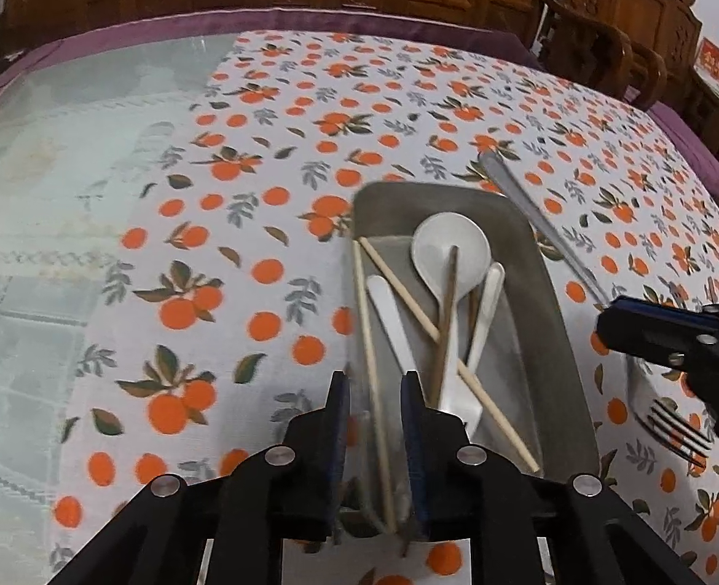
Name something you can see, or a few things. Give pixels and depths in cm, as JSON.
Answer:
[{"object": "tray", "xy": [557, 329], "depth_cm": 20.2}]

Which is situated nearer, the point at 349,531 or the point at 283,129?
the point at 349,531

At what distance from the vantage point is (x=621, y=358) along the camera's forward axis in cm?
24.8

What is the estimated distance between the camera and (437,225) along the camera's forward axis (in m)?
0.26

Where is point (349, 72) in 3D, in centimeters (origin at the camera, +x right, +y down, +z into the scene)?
(-1.6, -28.7, 43.5)

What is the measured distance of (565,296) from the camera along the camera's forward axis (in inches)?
10.81

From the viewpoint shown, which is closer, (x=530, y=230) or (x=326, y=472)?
(x=326, y=472)

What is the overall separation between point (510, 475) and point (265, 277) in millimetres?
213

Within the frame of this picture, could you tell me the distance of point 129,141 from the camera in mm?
329

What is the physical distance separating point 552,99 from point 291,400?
580 millimetres

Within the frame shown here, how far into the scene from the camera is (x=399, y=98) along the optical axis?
408mm

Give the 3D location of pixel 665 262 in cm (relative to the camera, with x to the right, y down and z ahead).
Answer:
(34.2, -3.3, 32.0)

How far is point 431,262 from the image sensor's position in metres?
0.25

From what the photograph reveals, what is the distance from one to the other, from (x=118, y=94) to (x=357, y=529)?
55.4 centimetres

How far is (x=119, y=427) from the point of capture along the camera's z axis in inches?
7.24

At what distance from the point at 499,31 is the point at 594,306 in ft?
3.80

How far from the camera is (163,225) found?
10.54 inches

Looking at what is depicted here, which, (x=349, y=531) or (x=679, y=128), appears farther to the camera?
(x=679, y=128)
